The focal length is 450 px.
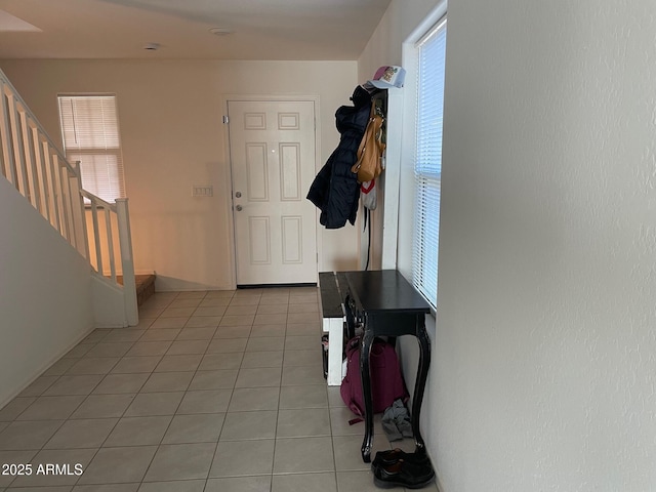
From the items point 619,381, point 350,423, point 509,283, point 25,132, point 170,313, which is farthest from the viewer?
point 170,313

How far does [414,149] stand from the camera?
8.30ft

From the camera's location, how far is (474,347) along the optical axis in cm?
144

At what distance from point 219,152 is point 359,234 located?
5.38 ft

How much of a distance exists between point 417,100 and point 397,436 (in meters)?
1.76

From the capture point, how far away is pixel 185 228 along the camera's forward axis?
184 inches

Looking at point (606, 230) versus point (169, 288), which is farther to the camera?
point (169, 288)

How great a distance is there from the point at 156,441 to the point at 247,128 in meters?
3.16

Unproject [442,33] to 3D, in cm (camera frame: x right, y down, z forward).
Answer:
(51, -95, 200)

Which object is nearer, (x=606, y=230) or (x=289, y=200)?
(x=606, y=230)

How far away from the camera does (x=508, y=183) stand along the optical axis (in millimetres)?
1172

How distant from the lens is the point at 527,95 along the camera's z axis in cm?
106

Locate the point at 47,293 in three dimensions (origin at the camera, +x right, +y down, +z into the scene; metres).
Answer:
(-1.90, 0.32, 3.04)

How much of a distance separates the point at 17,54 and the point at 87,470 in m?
3.86

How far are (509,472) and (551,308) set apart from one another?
535 millimetres

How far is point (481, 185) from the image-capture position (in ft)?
4.44

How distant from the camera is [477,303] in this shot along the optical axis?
1401 millimetres

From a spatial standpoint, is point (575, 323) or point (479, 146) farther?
point (479, 146)

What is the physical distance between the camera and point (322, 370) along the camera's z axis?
115 inches

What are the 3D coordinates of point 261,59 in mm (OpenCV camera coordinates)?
(-645, -1814, 4367)

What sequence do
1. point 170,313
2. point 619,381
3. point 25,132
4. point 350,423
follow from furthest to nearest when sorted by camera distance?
point 170,313 → point 25,132 → point 350,423 → point 619,381

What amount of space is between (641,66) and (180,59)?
4.36m

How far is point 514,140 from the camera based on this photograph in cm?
114
